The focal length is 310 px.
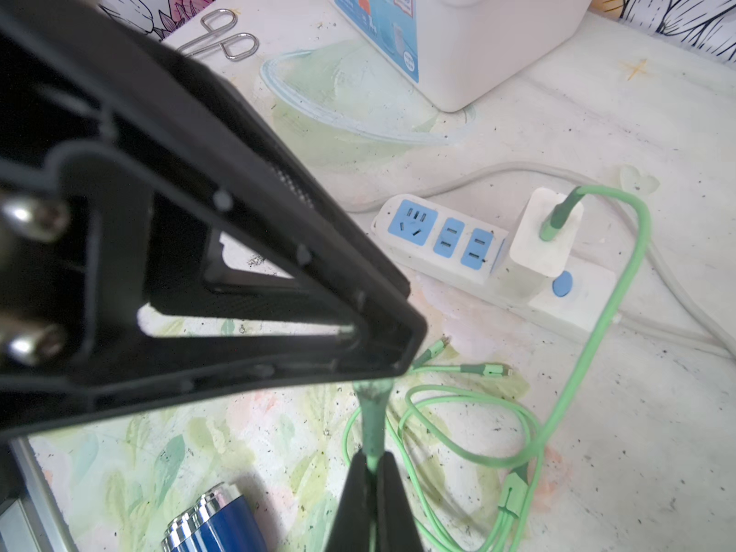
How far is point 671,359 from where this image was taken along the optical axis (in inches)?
8.97

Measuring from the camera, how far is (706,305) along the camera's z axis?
0.239 metres

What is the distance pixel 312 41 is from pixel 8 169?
45.0cm

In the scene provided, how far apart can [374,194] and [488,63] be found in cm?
16.4

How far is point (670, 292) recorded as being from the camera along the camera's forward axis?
0.245 m

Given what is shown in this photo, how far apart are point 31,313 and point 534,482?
0.884 ft

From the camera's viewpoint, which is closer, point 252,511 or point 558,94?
point 252,511

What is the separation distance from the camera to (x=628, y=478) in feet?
0.674

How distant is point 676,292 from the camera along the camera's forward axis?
0.792ft

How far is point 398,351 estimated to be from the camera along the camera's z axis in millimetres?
81

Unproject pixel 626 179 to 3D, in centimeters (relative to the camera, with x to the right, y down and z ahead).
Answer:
(24.1, -8.4, 28.7)

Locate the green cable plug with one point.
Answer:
(373, 416)

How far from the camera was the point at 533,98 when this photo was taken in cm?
33.2

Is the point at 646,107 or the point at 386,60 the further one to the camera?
the point at 386,60

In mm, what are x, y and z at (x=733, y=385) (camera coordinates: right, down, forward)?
(267, 74, 217)

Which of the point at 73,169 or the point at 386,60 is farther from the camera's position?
the point at 386,60

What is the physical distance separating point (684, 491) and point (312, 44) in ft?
1.781

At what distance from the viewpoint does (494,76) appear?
32.8 centimetres
